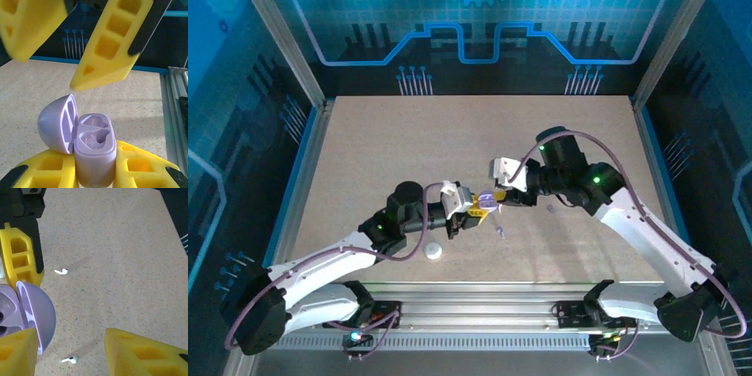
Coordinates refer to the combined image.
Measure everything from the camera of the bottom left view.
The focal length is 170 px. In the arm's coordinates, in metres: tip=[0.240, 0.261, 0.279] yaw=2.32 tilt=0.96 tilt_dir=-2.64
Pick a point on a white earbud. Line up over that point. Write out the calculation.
White earbud: pixel (62, 272)
Spot straight below the gripper: (24, 350)
Error right in the image ≈ 0.072 m
Error up in the image ≈ 0.173 m
Image right, in the arm's axes = (cos(yaw), sin(yaw)) = (cos(2.32), sin(2.32)) = (-0.681, 0.732)
Image up, in the arm's axes = (-sin(yaw), cos(yaw)) = (-0.732, -0.681)
Move = error right × image right + error up × image up = 0.072 × (-0.681, 0.732) + 0.173 × (-0.732, -0.681) = (-0.176, -0.065) m
Target = tip + move = (0.240, 0.261) + (-0.176, -0.065) = (0.064, 0.196) m
Distance to move = √((-0.176)² + (-0.065)²) = 0.188 m
Already lined up (within 0.02 m)? 0.188 ≥ 0.02, so no
